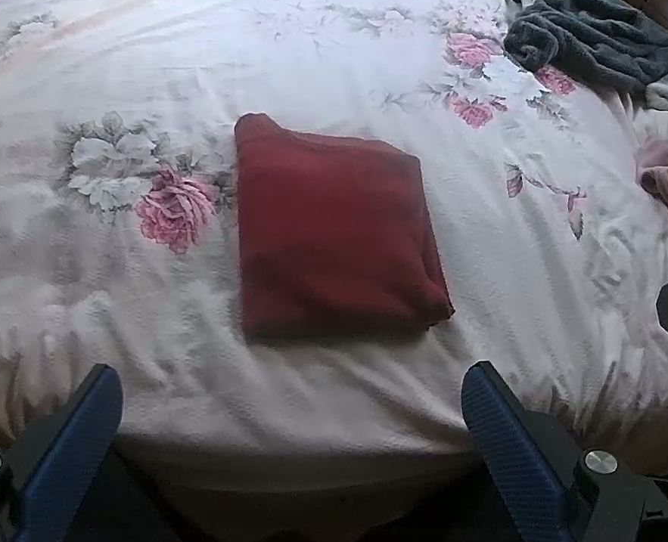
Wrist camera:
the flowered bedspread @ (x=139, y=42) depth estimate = 73 centimetres
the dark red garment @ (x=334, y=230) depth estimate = 53 centimetres
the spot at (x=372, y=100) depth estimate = 77 centimetres
